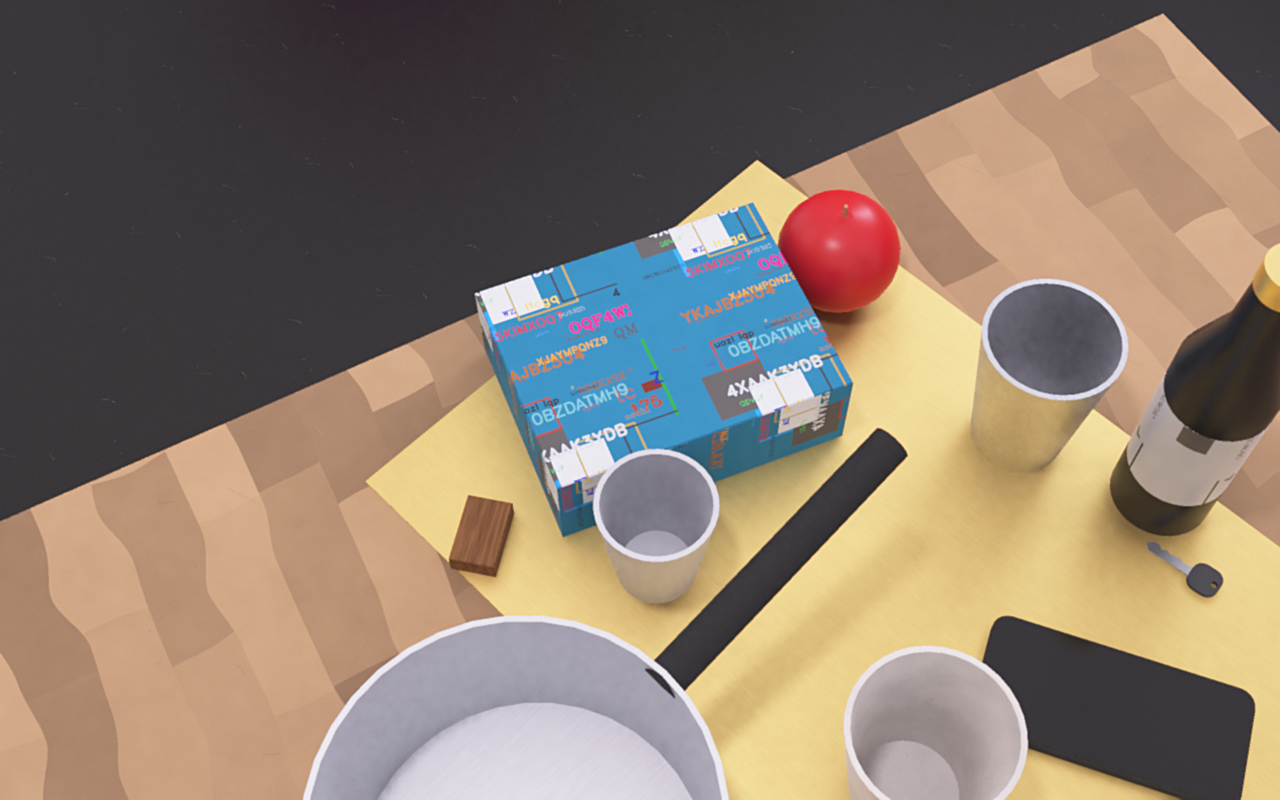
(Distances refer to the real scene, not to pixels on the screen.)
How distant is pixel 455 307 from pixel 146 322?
362 mm

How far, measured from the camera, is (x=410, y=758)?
0.842 metres

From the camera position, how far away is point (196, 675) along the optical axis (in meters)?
0.874

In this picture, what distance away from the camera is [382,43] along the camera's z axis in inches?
79.50

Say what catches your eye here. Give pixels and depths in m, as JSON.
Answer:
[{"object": "phone", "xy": [1124, 712], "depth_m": 0.847}, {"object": "cup", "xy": [656, 521], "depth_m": 0.904}]

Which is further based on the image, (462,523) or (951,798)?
(462,523)

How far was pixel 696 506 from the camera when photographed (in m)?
0.870

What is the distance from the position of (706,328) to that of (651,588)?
0.160 meters

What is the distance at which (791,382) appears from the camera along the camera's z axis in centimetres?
89.3

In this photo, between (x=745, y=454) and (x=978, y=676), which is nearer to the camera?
(x=978, y=676)

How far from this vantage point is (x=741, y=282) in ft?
3.051

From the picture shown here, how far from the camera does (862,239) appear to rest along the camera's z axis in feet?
3.083

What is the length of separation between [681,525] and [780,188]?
274 mm

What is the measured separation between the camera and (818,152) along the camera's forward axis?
191.7cm

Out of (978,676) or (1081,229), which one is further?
(1081,229)

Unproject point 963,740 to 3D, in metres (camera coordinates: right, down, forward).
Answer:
(0.171, 0.180, 0.812)

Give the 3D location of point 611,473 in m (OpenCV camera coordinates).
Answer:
(-0.016, 0.041, 0.846)

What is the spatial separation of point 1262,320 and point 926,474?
0.243 meters
